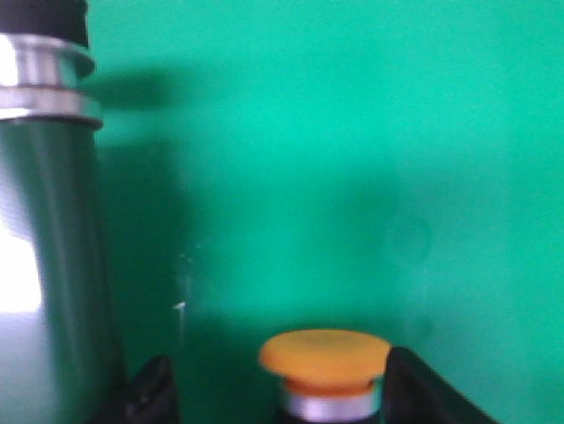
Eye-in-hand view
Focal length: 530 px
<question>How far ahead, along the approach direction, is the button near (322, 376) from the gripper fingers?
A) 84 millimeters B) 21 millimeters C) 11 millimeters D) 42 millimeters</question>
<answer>C</answer>
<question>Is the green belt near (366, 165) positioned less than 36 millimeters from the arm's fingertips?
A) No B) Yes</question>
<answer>A</answer>
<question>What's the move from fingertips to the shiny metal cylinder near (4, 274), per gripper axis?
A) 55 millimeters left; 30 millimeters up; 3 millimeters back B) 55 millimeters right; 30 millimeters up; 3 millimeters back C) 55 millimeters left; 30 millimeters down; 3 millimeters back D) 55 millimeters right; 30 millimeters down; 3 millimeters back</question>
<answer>A</answer>
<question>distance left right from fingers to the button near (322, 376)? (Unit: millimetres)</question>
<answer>8 millimeters right</answer>
